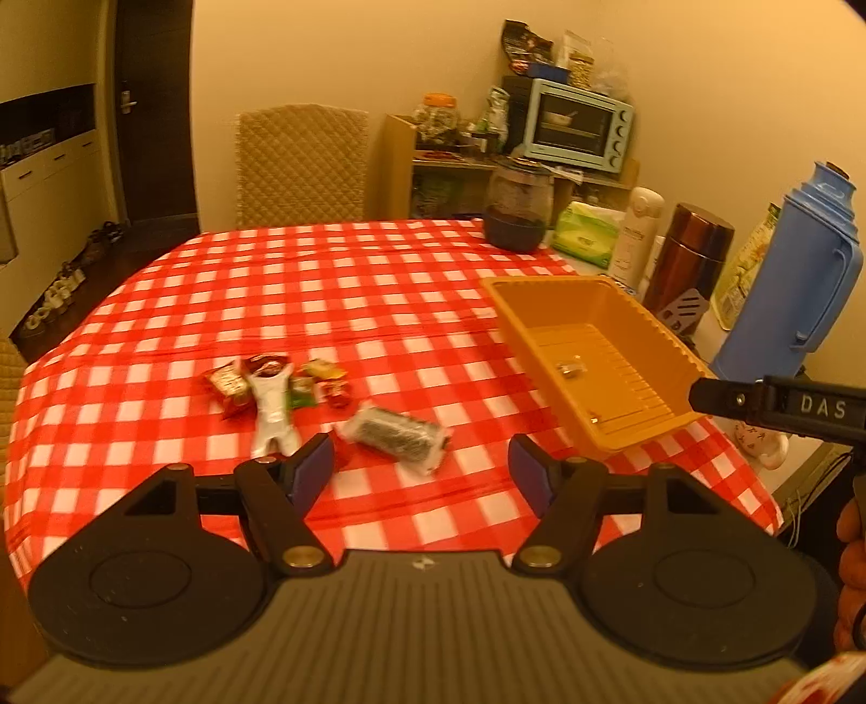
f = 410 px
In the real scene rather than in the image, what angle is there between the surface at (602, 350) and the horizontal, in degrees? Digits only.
3
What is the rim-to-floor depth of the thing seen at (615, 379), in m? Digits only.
0.064
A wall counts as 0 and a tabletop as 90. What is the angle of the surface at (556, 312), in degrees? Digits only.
15
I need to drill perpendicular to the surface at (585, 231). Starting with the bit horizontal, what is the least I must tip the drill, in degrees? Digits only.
27
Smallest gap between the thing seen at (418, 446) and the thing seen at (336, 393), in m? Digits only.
0.021
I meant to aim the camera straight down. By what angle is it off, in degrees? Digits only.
52
